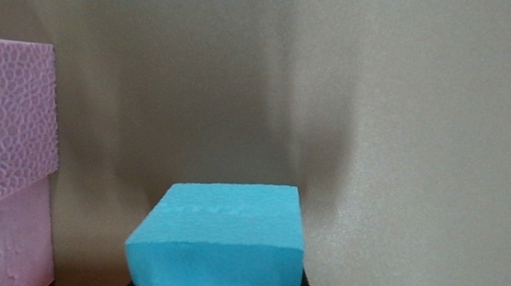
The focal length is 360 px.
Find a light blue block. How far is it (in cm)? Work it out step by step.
Position in the image: (215, 253)
Edge pixels: (131, 275), (301, 275)
Size in the image = 301 - 131 = 170 px
Real size: about 5.6 cm
Distance = focal length * real size / size in the image = 360 * 5.6 / 170 = 11.9 cm
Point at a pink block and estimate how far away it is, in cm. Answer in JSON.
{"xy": [3, 81], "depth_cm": 13.1}
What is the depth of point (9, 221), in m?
0.151
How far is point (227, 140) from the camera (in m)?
0.164
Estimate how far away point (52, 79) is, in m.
0.161
